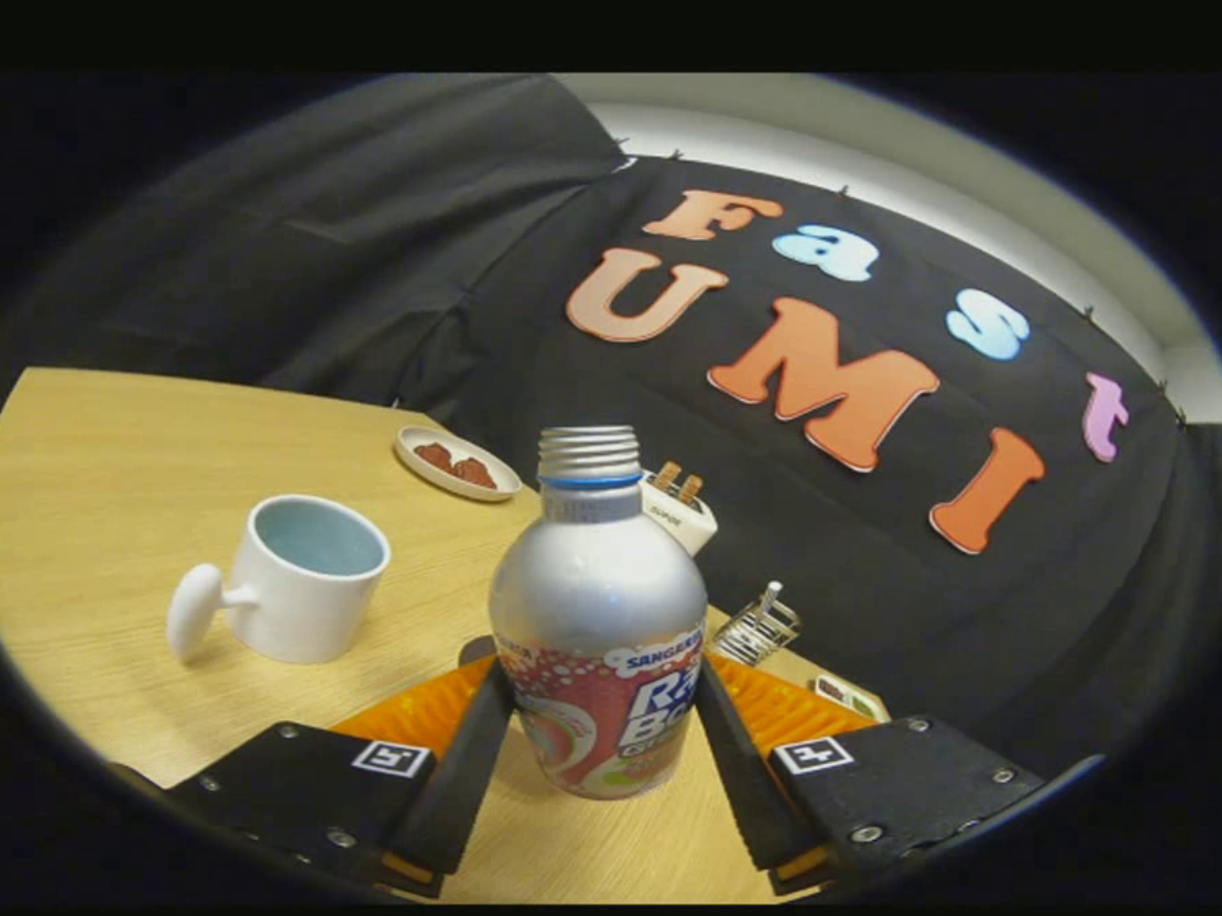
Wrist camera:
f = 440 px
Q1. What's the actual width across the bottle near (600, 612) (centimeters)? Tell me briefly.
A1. Close to 5.9 cm.

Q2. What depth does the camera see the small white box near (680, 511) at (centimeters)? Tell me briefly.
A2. Around 49.5 cm.

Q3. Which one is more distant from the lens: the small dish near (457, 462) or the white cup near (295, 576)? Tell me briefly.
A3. The small dish, by depth.

